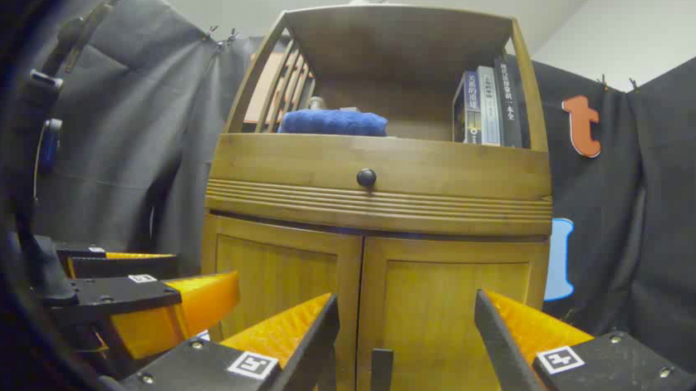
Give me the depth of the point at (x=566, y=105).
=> The depth is 69.3 cm.
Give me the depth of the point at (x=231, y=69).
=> The depth is 93.2 cm.
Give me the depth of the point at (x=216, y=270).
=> The depth is 36.7 cm.
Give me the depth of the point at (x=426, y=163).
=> The depth is 34.8 cm.
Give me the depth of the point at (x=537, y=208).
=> The depth is 29.8 cm.
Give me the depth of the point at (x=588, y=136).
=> The depth is 65.5 cm.
